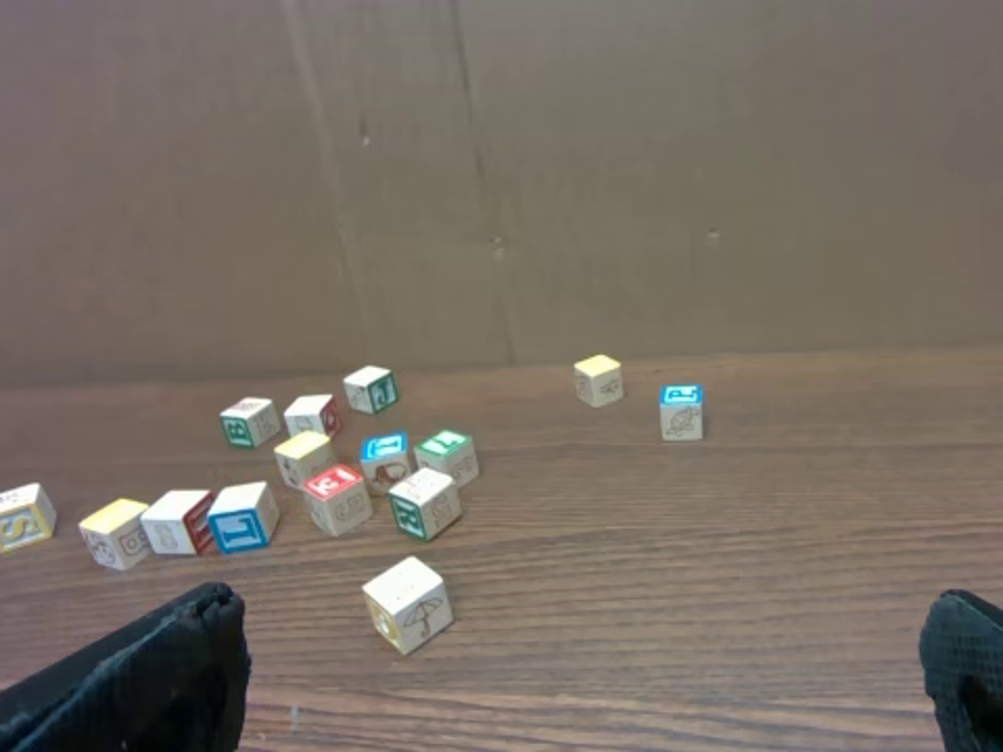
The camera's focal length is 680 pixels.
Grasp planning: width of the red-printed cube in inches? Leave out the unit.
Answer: 1.5
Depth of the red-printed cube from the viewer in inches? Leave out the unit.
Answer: 16.8
